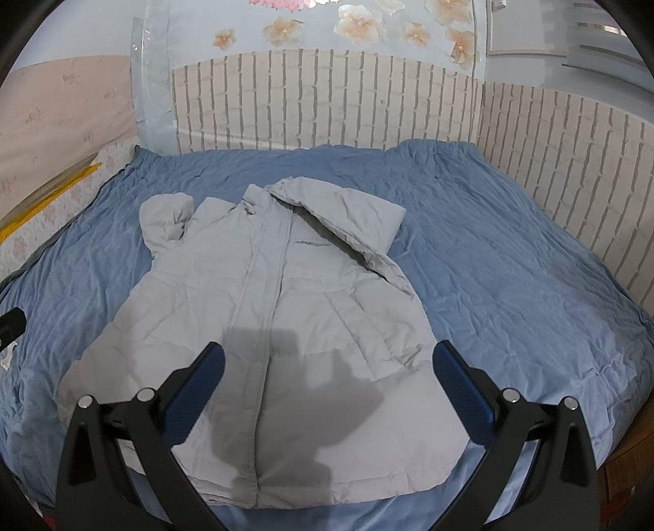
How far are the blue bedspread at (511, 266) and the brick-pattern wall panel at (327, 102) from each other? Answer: 116.7 centimetres
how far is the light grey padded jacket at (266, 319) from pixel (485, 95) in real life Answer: 168.8 centimetres
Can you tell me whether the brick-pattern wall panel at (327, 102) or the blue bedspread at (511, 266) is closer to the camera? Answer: The blue bedspread
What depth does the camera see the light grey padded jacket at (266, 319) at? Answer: 29.0 centimetres
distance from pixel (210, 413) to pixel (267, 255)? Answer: 29.0 centimetres
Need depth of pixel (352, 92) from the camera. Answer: 109.6 centimetres
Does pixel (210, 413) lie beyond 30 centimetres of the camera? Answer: No
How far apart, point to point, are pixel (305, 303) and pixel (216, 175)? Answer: 84.4 centimetres
